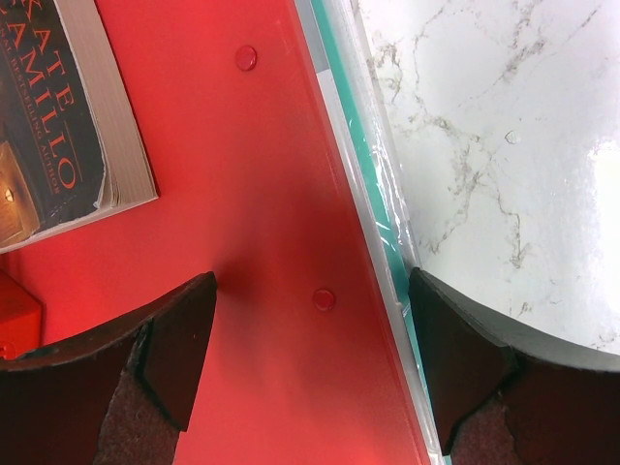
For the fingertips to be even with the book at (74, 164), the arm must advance 3.8 centimeters.
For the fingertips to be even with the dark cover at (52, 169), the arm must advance 4.1 centimeters.
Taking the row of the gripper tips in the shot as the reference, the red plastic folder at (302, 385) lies below it.
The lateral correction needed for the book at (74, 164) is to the left.
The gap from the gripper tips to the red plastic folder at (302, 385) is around 4.7 centimeters.
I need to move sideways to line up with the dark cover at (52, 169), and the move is 10.9 centimeters to the left.
